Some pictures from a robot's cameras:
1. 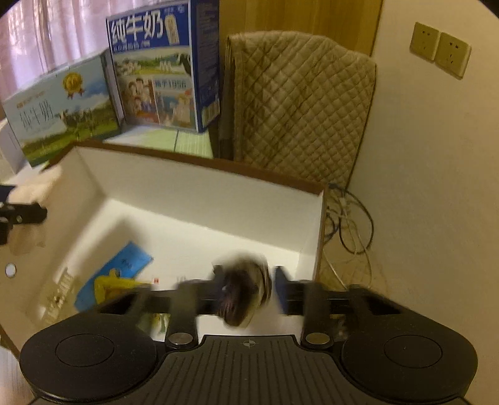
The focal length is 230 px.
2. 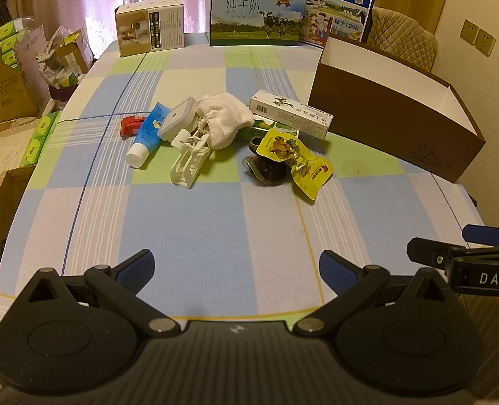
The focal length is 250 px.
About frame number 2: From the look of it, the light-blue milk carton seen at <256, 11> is 21.5 in from the camera.
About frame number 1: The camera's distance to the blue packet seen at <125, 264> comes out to 10.4 in.
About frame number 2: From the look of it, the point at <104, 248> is 10.2 in from the camera.
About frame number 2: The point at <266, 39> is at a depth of 24.8 in.
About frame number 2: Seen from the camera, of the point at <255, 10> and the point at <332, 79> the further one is the point at <255, 10>.
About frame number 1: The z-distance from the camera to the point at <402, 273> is 21.5 in.
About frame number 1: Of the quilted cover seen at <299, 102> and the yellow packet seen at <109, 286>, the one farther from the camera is the quilted cover.
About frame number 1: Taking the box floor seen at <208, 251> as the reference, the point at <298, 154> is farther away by 14.3 in.
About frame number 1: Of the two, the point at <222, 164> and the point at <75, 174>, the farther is the point at <75, 174>.
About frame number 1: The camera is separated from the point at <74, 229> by 11.6 in.
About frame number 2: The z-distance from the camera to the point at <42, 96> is 33.9 in.
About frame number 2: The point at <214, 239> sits 11.2 in from the camera.
